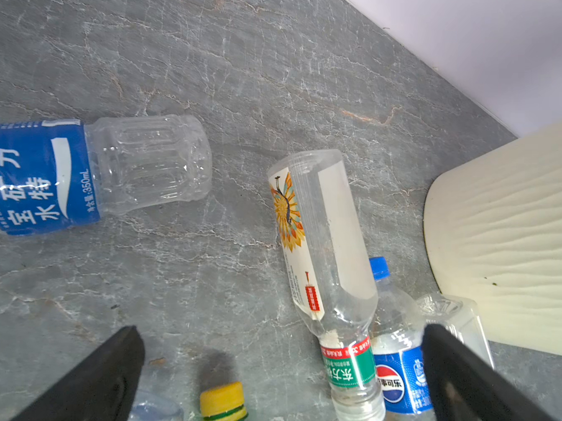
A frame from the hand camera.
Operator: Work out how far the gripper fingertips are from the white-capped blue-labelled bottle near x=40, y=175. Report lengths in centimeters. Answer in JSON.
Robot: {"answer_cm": 15.0}
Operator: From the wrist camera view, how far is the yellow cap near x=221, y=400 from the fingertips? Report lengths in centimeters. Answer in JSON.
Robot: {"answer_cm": 13.2}
